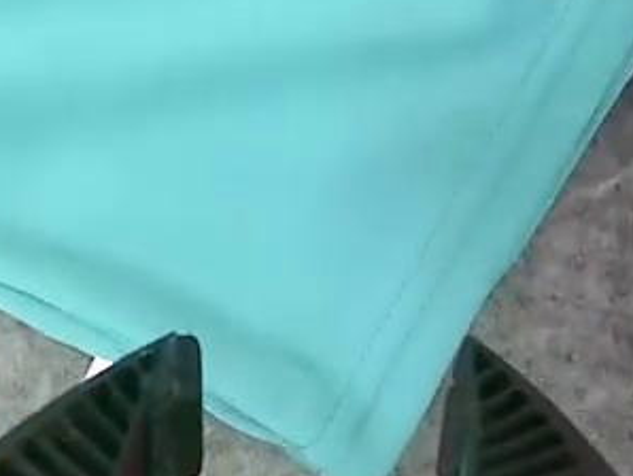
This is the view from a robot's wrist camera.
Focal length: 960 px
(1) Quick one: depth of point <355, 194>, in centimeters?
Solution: approx. 22.8 cm
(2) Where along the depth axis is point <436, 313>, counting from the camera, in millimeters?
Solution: approx. 234 mm
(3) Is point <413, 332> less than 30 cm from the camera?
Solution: yes
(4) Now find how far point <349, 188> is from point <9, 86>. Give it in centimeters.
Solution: approx. 8.1 cm
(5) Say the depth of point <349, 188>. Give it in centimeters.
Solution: approx. 22.8 cm
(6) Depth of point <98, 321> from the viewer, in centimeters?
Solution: approx. 21.8 cm
